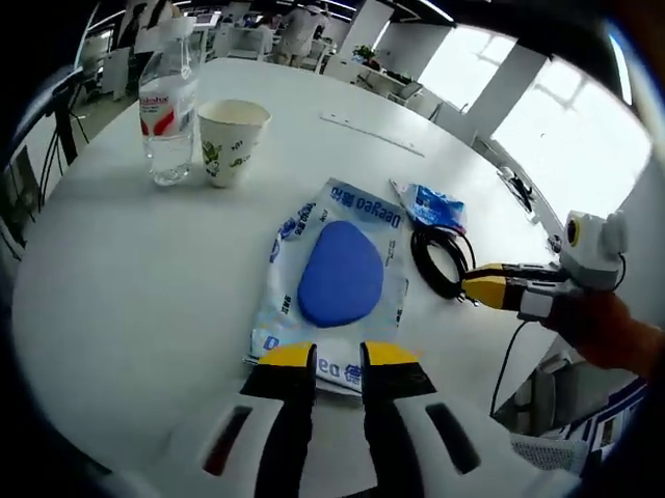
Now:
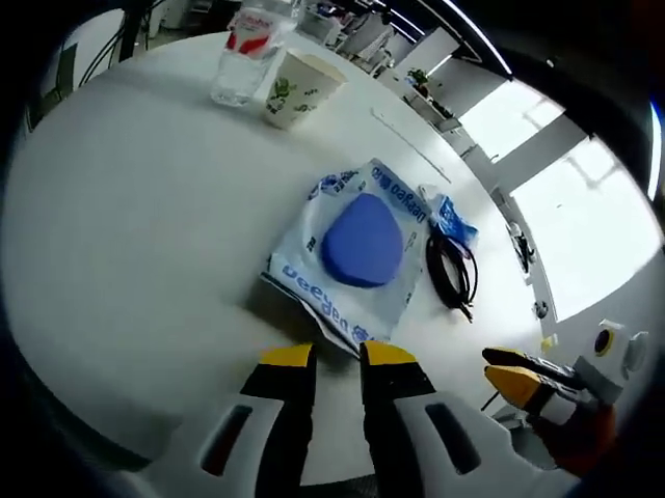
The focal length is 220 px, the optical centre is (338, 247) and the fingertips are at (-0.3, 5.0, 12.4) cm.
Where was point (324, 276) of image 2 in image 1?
[306, 330]
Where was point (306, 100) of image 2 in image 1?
[236, 154]
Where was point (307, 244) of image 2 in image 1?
[281, 307]
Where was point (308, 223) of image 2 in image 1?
[277, 285]
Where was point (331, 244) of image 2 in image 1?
[307, 296]
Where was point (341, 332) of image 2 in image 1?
[333, 379]
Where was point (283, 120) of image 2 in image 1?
[226, 180]
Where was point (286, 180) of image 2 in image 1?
[245, 245]
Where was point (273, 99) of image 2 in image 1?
[208, 163]
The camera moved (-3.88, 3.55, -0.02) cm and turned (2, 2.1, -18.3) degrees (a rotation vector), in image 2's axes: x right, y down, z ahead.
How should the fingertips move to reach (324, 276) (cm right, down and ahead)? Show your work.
Match in image 1: (306, 330)
Lens distortion: small
With the camera's turn undone = (306, 330) rotated by (-2, -2.1, 18.3) degrees = (271, 324)
Disparity in x = 271 - 324 = -53 px
Pixels from centre = 271 - 338 = -67 px
Depth = (focal length × move right - pixels from centre × move ahead) / disparity = (220 × (-3.88) - (-67) × (-0.02)) / (-53) = (-853.6 - 1.34) / (-53) = -854.94 / (-53) = 16.1 cm
Right of the camera = (x - centre x) × depth / focal length = (324 - 338) × 16.1 / 220 = -1.0 cm
Down from the camera = (y - centre y) × depth / focal length = (276 - 247) × 16.1 / 220 = 2.1 cm
From the fingertips = (right, down, depth) - fingertips = (-1.0, 2.1, 16.1) - (-0.3, 5.0, 12.4) = (-0.7, -2.9, 3.7) cm
Between the fingers? no
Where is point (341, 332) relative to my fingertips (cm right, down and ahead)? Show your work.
Match in image 1: (333, 379)
Lens distortion: too large to triangulate
Estimated depth ≈ 12.4 cm
Right of the camera ≈ 0.2 cm
Down from the camera ≈ 5.1 cm
From the fingertips = (right, down, depth) - fingertips = (0.2, 5.1, 12.4) - (-0.3, 5.0, 12.4) = (0.5, 0.1, 0.0) cm
Between the fingers? yes
